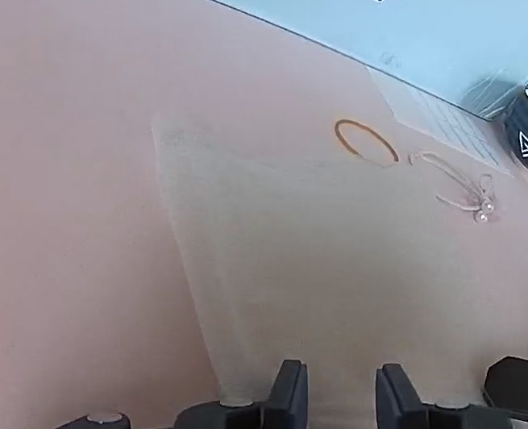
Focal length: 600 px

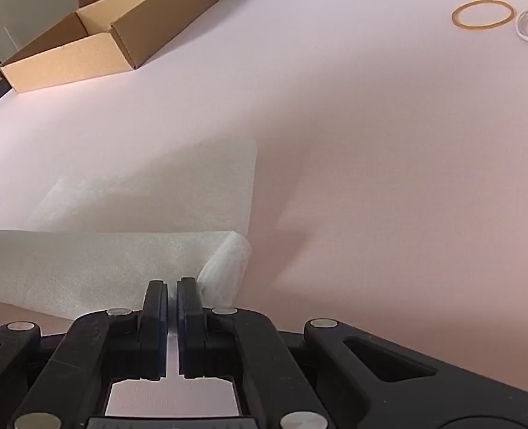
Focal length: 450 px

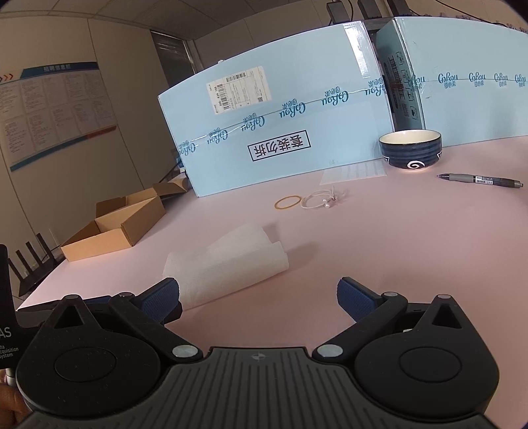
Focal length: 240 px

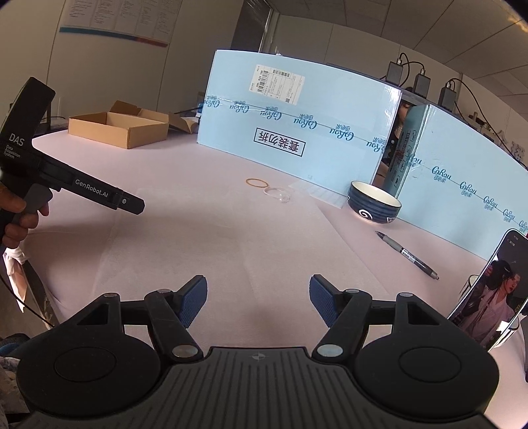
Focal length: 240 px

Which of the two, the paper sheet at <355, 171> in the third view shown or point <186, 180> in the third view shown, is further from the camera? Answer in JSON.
{"result": "point <186, 180> in the third view shown"}
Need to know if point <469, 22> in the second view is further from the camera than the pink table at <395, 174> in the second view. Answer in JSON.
{"result": true}
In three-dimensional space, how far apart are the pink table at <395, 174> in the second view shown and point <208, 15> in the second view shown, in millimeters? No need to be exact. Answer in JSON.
{"result_mm": 360}
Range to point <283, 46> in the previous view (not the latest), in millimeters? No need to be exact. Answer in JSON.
{"result_mm": 383}
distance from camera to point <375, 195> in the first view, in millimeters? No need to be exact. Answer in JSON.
{"result_mm": 296}
